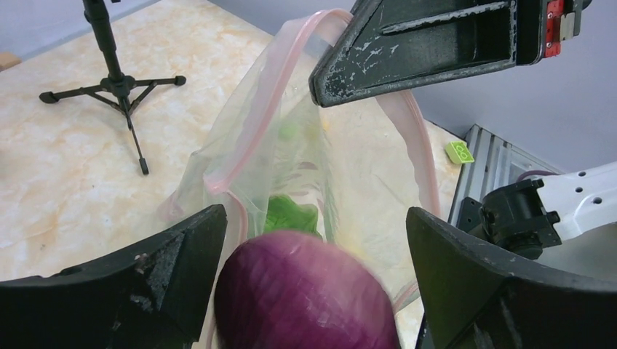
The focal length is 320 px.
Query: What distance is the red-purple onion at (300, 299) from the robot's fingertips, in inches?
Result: 2.0 in.
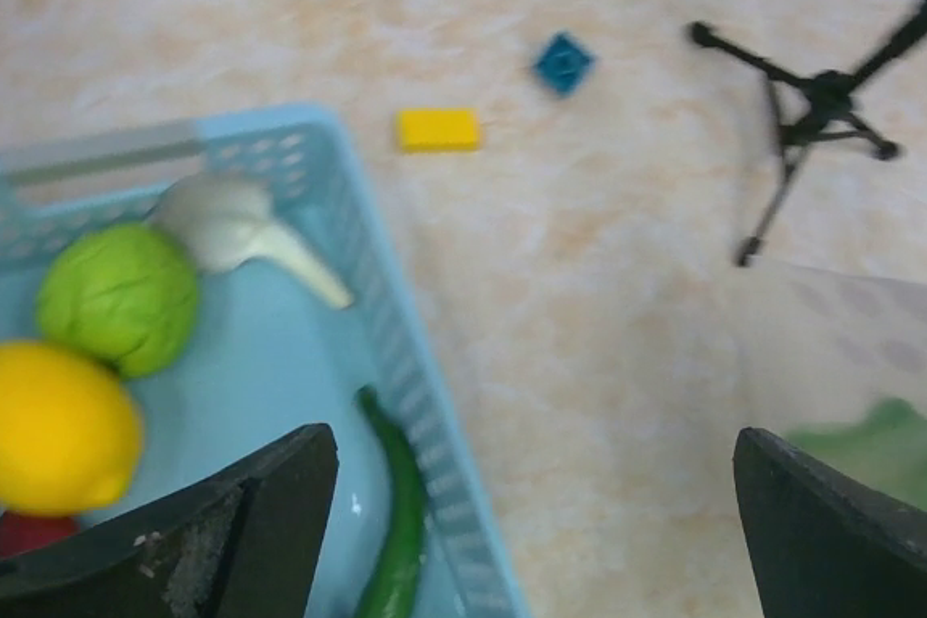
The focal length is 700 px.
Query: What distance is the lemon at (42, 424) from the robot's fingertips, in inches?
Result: 9.4 in.
